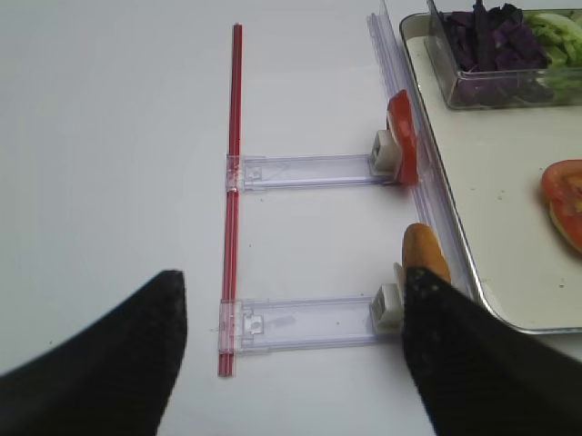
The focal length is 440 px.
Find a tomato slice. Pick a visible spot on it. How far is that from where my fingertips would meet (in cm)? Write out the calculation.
Where the fingertips would meet: pixel (296, 299), depth ≈ 12.1 cm
Tomato slice: pixel (401, 124), depth ≈ 36.4 cm
Ahead = object depth - fingertip depth = 36.4 - 12.1 = 24.3 cm
Right of the fingertips ≈ 8.8 cm
Down from the fingertips ≈ -8.7 cm
Distance = sqrt(ahead^2 + right^2 + down^2) = sqrt(24.3^2 + 8.8^2 + (-8.7)^2) = 27.3 cm
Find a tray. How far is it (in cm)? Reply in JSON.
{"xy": [526, 272], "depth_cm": 35.5}
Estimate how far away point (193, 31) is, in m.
0.53
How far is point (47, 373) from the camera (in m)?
0.07
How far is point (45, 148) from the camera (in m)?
0.43
